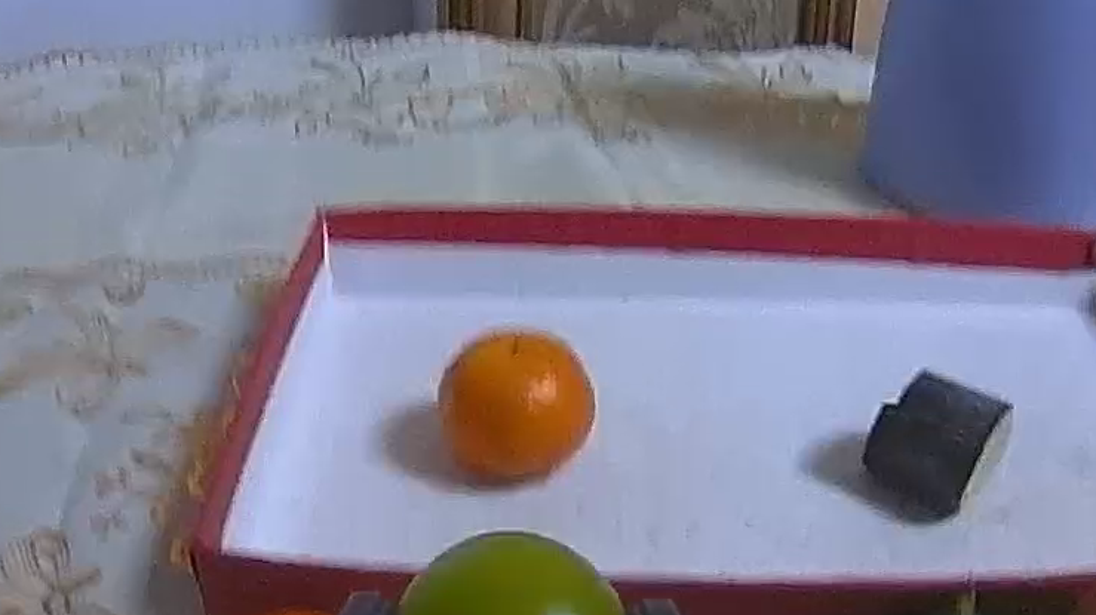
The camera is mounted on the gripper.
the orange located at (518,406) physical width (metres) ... 0.043
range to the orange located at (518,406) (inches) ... 11.7
